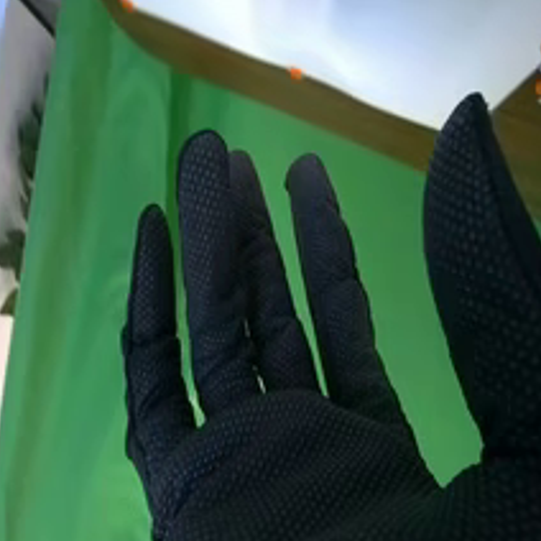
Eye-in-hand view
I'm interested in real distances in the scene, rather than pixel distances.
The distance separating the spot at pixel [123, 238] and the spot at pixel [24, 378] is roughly 0.34 meters.
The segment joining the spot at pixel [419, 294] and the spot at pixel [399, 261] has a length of 0.06 meters.
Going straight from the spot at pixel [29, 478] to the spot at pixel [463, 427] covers 1.08 meters.
